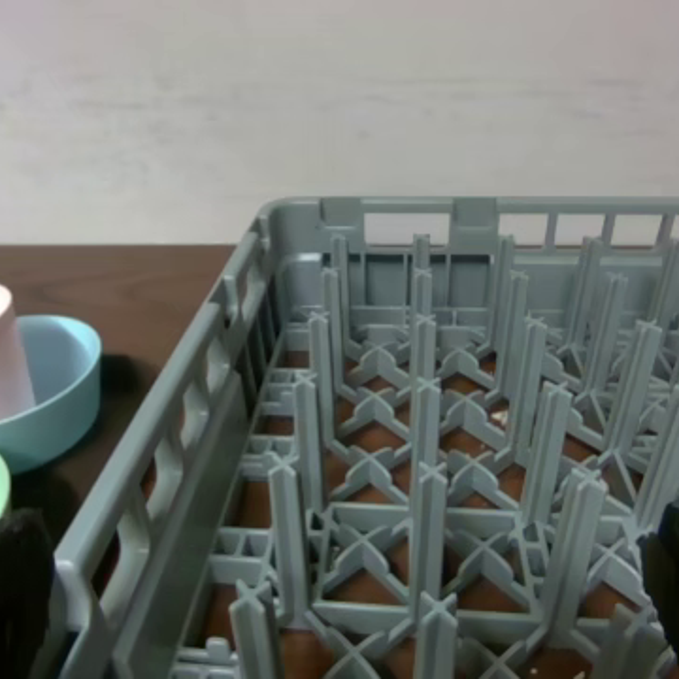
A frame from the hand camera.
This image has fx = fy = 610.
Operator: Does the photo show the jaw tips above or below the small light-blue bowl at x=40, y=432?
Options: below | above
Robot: below
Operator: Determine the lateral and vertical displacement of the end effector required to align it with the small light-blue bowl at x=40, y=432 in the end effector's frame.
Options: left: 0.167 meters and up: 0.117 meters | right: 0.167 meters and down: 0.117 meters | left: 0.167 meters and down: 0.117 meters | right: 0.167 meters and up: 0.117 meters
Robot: left: 0.167 meters and down: 0.117 meters
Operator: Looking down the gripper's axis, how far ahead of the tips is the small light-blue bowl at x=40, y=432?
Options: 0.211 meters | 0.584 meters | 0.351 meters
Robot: 0.211 meters
